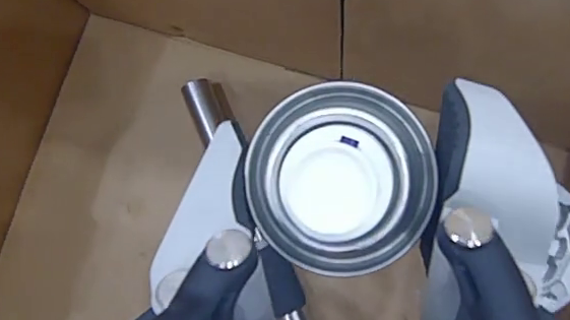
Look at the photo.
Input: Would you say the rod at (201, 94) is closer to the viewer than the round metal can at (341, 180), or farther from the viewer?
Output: farther
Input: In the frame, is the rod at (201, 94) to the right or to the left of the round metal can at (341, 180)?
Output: left
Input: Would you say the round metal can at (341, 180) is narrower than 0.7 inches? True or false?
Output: false
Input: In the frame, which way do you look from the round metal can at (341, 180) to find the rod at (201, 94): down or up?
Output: up
